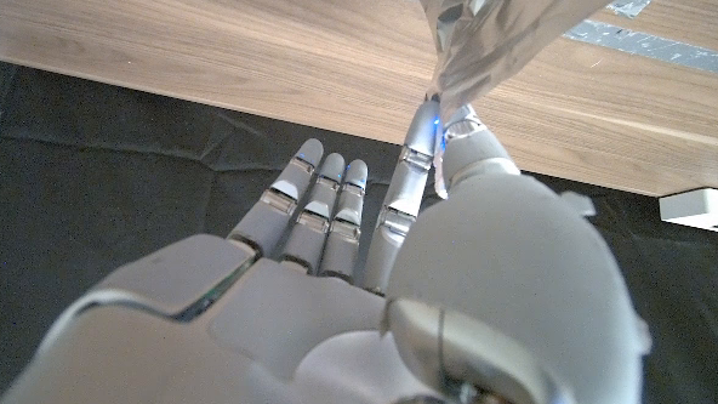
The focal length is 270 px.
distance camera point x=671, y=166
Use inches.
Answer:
About 17.7 in.
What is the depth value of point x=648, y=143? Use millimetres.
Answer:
About 405 mm.
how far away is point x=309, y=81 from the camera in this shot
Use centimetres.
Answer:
About 38.2 cm.
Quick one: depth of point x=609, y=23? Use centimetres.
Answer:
About 25.3 cm.
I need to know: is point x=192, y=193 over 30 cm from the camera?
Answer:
Yes.
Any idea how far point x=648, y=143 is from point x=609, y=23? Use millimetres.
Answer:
About 259 mm.
